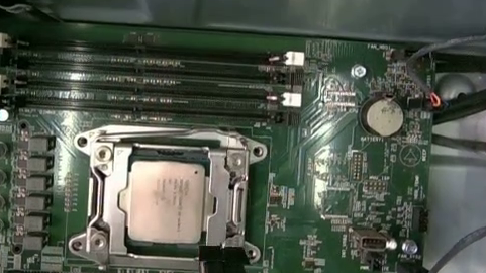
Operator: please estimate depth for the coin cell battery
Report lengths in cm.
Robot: 21.2 centimeters.
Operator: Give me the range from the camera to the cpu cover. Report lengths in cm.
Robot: 20.8 centimeters.
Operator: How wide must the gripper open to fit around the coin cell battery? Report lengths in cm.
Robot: 2.3 centimeters.
